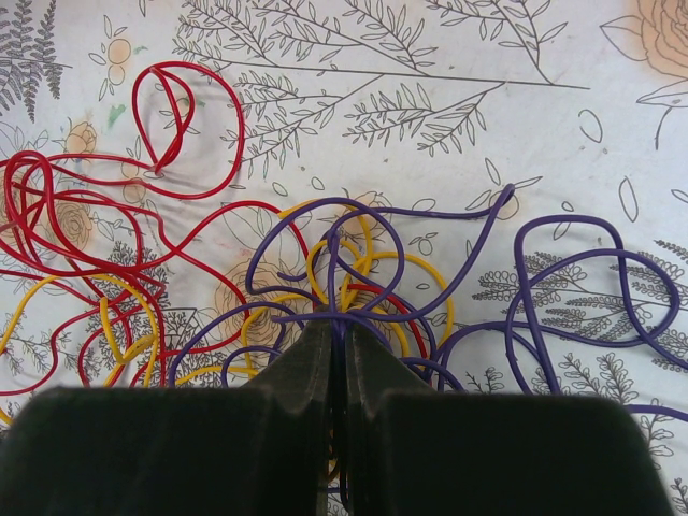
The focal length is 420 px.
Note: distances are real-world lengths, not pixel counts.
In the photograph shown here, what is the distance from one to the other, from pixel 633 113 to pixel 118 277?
202mm

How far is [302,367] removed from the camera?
91 mm

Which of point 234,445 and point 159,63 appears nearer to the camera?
point 234,445

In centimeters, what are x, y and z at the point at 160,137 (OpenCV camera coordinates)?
(-7.7, -5.3, 17.7)

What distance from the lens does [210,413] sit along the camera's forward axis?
33 millimetres

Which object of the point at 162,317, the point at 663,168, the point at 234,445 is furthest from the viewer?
the point at 162,317

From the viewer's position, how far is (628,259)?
12.4 centimetres

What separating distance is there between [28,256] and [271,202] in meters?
0.134

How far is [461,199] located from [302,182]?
0.058 m

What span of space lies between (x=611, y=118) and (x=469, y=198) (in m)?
0.046

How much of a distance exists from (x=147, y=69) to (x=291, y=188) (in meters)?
0.084

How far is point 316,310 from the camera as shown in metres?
0.156

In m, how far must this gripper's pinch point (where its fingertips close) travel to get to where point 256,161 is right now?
0.068

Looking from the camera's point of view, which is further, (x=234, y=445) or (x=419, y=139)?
(x=419, y=139)

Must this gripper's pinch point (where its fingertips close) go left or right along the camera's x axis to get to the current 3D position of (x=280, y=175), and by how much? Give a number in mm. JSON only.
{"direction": "left", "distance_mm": 23}

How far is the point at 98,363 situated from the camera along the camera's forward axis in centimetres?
19.5

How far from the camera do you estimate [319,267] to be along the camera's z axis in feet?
0.512

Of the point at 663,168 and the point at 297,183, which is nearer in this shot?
the point at 663,168

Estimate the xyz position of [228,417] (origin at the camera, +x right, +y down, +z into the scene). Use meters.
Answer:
(-0.009, 0.012, 0.033)

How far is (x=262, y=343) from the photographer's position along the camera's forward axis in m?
0.166

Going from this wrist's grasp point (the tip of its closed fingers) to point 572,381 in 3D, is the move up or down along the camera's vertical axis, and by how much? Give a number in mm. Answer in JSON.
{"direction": "down", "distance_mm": 18}

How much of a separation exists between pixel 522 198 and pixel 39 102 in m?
0.220

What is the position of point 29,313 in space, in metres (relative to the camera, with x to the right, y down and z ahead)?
(-0.158, 0.025, 0.209)

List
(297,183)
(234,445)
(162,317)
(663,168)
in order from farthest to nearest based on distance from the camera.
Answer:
(162,317), (297,183), (663,168), (234,445)

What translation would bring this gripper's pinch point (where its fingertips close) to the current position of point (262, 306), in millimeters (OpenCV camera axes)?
(-30, -2, 15)

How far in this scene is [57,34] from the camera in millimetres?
194

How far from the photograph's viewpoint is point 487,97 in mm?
135
